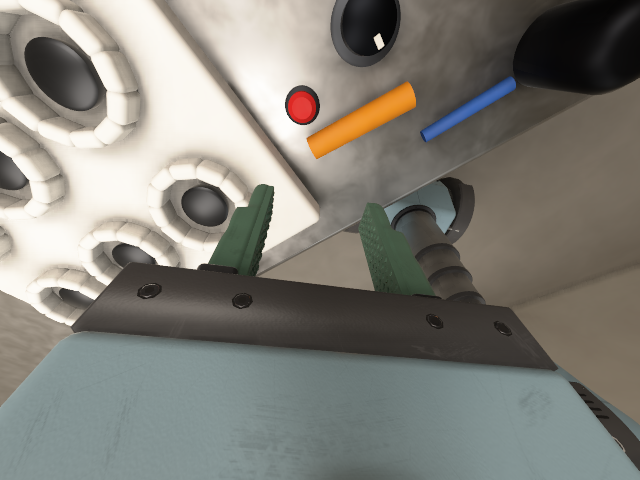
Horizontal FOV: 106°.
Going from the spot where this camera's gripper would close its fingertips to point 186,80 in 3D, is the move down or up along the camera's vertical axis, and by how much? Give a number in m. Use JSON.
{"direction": "up", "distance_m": 0.177}

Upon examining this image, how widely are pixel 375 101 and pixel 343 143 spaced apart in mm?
70

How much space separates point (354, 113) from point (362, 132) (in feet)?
0.093

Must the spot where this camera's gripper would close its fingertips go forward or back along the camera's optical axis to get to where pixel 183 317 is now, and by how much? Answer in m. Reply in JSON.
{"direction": "back", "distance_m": 0.099}

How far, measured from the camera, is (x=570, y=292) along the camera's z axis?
1.873m

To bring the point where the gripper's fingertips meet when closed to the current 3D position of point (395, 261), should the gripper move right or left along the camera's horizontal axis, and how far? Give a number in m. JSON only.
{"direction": "right", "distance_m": 0.034}

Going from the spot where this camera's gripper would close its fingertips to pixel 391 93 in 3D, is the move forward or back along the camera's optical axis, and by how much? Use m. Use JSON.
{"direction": "forward", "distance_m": 0.187}

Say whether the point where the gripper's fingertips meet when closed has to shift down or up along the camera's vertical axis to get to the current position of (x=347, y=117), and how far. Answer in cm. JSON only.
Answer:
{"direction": "up", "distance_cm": 15.9}

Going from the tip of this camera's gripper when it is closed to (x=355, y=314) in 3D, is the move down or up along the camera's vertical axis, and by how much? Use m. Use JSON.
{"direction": "down", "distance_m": 0.039}

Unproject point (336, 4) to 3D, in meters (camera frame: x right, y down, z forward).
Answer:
(0.020, -0.286, 0.296)

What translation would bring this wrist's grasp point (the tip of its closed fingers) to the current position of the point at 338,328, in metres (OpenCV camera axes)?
(0.005, 0.041, -0.094)

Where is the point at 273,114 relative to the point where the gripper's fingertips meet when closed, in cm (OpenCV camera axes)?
(-7.1, -17.3, 22.3)

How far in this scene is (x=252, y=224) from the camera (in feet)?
0.347

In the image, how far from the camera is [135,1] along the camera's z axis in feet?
0.846

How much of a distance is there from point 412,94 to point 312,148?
0.154 m

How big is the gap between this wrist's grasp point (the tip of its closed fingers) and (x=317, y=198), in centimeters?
31.5

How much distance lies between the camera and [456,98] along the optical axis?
1.203ft

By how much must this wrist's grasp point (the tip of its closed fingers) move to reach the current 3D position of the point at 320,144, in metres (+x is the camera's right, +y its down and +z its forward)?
(0.001, -0.124, 0.217)

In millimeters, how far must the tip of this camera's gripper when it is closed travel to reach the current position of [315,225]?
346

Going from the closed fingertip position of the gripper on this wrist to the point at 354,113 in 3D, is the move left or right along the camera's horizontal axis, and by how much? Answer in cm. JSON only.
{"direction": "right", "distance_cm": 5.1}
